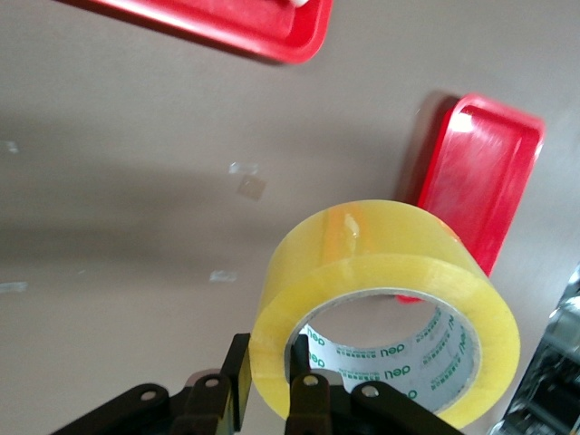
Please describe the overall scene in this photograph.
A black gripper reaches in from the bottom edge, with its jaws at a roll of yellowish tape. Two red trays, one of them cut off by the top edge, rest on a plain greyish surface that has a few small patches stuck to it. A dark, shiny object is partly visible at the lower right edge.

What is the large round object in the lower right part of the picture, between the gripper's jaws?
A roll of adhesive tape.

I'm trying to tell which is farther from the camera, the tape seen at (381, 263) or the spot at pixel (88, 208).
The spot at pixel (88, 208)

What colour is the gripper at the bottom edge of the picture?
The gripper is black.

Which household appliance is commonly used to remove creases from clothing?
An iron.

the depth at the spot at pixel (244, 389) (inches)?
5.5 in

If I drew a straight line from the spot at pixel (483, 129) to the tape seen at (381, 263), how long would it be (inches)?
22.3 in

